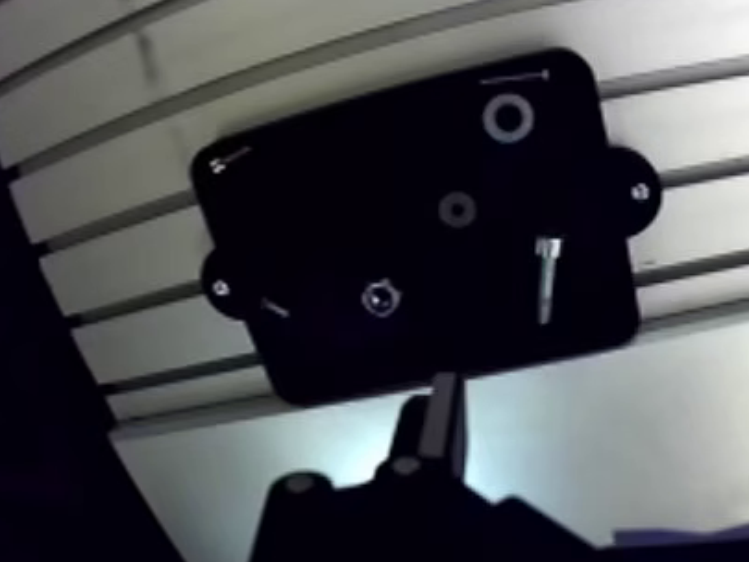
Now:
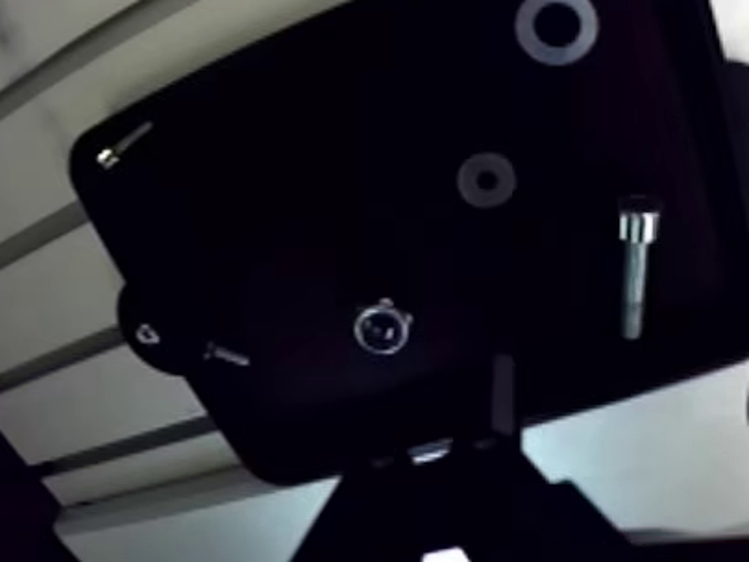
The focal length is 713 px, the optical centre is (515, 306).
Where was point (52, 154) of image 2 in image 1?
[173, 157]
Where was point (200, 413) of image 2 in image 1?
[250, 350]
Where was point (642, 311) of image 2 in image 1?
[551, 304]
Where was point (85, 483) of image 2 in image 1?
[141, 402]
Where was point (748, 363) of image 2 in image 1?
[624, 350]
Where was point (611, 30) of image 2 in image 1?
[542, 122]
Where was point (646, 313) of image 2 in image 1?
[553, 306]
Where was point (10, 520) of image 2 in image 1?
[76, 423]
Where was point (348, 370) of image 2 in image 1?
[355, 326]
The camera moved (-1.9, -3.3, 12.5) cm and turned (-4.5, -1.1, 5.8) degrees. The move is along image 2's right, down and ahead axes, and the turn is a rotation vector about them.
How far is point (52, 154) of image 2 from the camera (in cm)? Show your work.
Same point in image 1: (173, 157)
Lens distortion: too large to triangulate
Estimated depth ≈ 20.6 cm
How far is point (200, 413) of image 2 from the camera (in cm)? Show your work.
Same point in image 1: (250, 350)
Lens distortion: too large to triangulate
Estimated depth ≈ 26.4 cm
